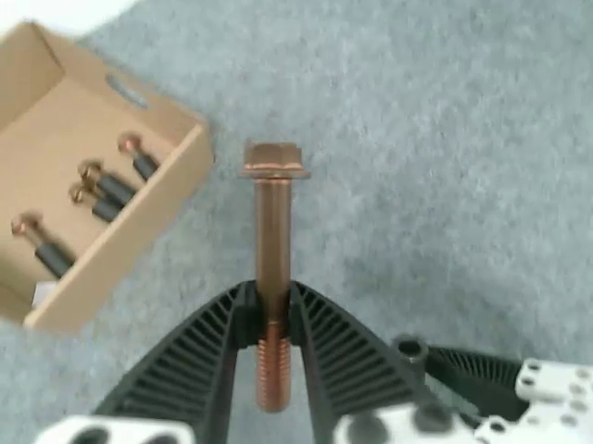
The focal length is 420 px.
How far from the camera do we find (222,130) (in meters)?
0.400

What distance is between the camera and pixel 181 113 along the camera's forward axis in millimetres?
337

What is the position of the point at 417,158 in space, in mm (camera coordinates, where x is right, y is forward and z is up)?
(117, 402, 61)

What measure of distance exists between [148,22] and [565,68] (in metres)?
0.448

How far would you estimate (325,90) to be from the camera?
423 mm

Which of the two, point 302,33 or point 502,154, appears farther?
point 302,33

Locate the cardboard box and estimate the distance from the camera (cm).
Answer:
(140,208), 30.2 cm

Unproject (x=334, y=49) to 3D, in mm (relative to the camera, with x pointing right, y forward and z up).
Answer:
(42, 442, 182)

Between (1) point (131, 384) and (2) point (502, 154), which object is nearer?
(1) point (131, 384)

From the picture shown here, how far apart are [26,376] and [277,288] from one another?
0.298 m

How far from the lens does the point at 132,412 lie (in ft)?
0.253

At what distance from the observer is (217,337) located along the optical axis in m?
0.102

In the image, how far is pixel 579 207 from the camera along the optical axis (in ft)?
1.292

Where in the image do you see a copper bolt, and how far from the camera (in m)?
(274, 251), 0.116 m

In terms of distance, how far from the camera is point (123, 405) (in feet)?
0.257

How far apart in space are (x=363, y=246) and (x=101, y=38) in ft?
1.116

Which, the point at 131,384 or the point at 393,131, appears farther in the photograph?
the point at 393,131

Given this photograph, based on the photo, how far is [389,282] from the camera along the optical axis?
0.358 metres

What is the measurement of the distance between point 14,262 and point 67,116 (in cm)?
14.3
